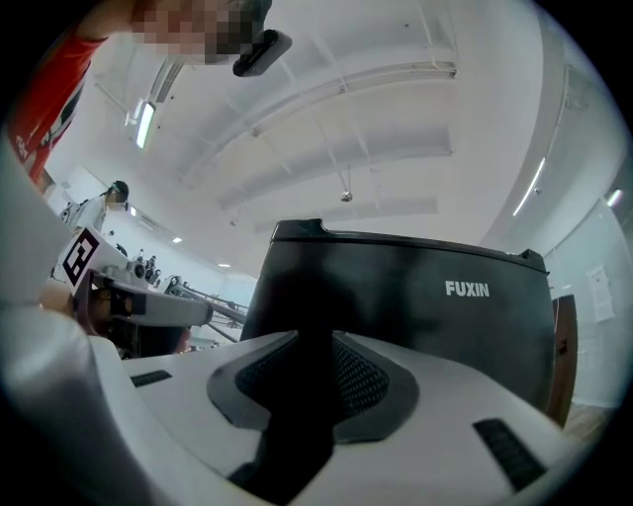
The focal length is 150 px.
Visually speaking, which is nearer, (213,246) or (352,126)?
(352,126)

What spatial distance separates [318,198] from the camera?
343.7cm

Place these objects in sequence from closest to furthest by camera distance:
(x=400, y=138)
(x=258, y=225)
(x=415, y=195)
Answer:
(x=400, y=138)
(x=415, y=195)
(x=258, y=225)

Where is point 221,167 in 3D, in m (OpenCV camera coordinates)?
(-2.187, -2.004, 2.795)

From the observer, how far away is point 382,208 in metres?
3.278

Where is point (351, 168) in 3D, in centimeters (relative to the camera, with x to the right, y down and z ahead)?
(60.4, -150.2, 235.1)

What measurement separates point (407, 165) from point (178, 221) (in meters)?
6.865

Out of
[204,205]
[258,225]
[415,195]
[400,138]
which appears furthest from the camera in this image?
[258,225]

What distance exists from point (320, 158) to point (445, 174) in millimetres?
2301

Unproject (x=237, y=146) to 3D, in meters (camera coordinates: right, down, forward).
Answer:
(-1.467, -2.018, 2.239)

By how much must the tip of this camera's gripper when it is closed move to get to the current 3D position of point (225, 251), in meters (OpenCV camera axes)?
(-3.817, -0.197, 5.570)

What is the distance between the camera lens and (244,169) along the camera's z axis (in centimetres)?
286.5

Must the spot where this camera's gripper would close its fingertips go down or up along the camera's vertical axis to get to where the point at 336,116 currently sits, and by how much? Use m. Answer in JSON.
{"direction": "up", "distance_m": 2.098}

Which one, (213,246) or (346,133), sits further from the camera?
(213,246)

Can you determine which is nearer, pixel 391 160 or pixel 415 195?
pixel 391 160

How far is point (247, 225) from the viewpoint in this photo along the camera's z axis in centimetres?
490.4

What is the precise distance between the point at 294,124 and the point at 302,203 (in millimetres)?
1924

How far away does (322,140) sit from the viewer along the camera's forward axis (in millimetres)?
2139

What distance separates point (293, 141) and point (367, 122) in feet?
4.130

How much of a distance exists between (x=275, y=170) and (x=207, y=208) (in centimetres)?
278.5

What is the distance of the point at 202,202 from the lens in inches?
147.93

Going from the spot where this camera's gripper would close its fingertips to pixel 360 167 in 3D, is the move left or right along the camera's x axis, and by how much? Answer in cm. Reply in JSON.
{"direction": "right", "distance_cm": 75.2}

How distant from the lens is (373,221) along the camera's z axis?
3.760 metres

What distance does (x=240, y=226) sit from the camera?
472.2cm

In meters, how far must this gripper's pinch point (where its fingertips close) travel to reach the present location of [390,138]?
2.798

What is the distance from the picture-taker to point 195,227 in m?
4.499

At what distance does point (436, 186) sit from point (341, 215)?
2.301 meters
